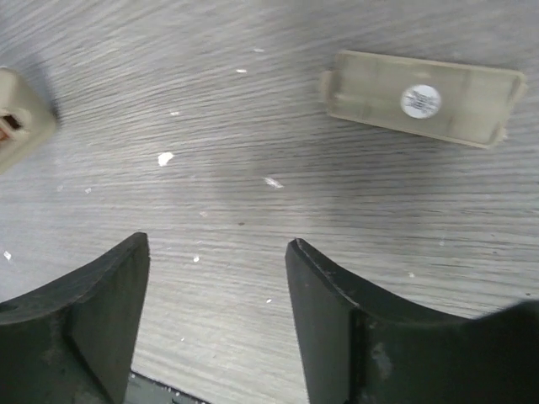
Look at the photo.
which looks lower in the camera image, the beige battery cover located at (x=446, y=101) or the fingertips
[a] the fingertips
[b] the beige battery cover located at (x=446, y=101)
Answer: a
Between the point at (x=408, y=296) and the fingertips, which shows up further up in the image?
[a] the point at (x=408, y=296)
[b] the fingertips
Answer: b
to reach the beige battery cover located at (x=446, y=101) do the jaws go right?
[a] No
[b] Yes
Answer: b
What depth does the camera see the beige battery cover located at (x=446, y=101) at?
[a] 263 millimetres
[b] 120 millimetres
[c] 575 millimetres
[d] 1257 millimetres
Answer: b
